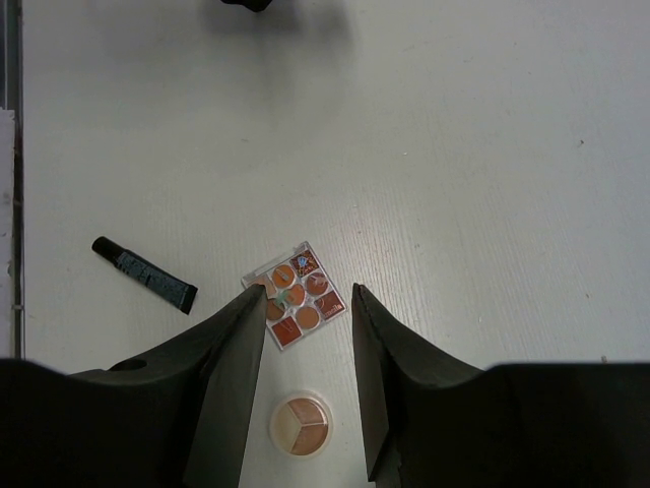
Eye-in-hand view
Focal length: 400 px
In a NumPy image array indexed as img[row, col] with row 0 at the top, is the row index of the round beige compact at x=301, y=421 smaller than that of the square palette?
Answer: no
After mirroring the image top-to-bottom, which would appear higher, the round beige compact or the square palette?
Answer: the round beige compact
